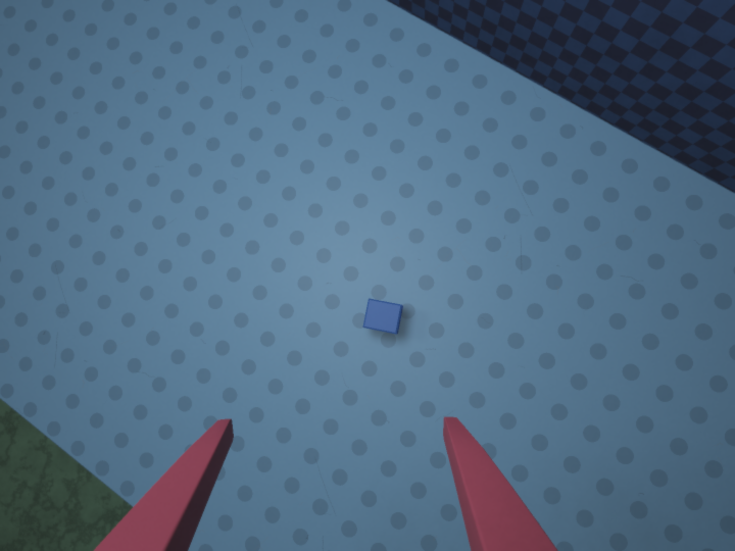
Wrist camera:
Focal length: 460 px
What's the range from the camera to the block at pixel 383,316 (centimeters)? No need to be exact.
The camera is 43 cm from the block at pixel 383,316.
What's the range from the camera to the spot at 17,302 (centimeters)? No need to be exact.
The camera is 51 cm from the spot at 17,302.
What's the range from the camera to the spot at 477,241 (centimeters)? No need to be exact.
The camera is 47 cm from the spot at 477,241.
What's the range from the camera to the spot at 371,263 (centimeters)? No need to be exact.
The camera is 48 cm from the spot at 371,263.
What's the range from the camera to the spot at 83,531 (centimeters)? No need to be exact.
The camera is 138 cm from the spot at 83,531.
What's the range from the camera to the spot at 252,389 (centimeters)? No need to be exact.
The camera is 48 cm from the spot at 252,389.
